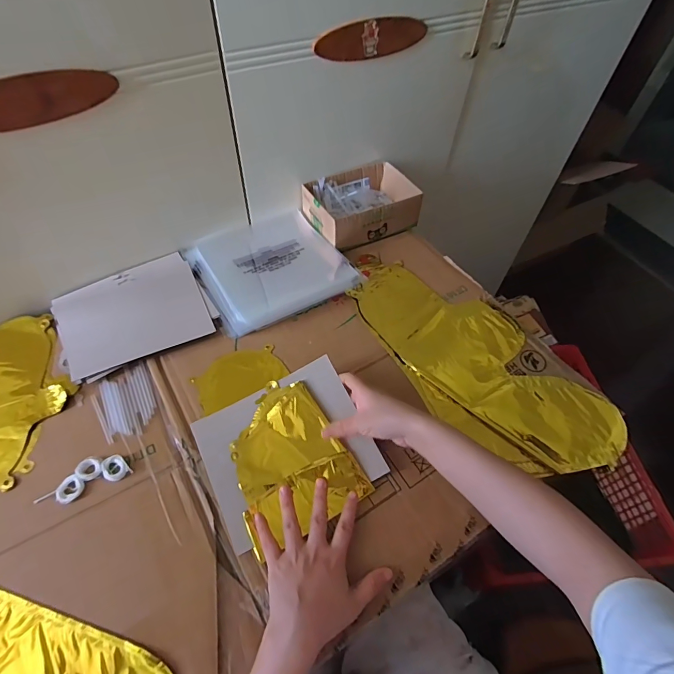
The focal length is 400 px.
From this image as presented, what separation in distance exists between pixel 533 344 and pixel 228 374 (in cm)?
45.9

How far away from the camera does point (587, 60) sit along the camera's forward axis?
3.157ft

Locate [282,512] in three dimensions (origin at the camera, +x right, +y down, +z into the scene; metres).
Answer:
(-0.061, 0.196, 0.444)

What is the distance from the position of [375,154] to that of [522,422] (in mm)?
567

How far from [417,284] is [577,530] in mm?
409

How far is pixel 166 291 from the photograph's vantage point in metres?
0.63

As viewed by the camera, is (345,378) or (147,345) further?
(147,345)

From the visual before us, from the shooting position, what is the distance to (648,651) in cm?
28.6

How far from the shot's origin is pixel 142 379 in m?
0.54

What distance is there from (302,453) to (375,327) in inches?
8.89

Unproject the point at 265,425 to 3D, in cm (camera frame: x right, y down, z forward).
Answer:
(-8.8, 10.9, 49.4)

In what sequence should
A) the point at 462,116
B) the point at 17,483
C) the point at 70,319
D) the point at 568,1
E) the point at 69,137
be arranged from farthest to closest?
the point at 568,1 → the point at 462,116 → the point at 70,319 → the point at 69,137 → the point at 17,483

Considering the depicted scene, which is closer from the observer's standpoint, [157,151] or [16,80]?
[16,80]

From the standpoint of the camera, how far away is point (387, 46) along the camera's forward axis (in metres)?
0.61

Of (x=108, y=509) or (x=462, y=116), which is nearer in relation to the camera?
(x=108, y=509)

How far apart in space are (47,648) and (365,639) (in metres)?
0.38

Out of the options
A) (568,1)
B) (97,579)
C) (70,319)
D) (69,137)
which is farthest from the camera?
(568,1)

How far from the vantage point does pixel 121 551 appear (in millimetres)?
425

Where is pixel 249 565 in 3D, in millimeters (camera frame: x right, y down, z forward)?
(-94, 246, 429)

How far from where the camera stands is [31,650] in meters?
0.37

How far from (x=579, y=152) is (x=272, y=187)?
1.53m

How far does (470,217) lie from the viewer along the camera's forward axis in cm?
144.2

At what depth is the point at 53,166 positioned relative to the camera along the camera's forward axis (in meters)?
0.54
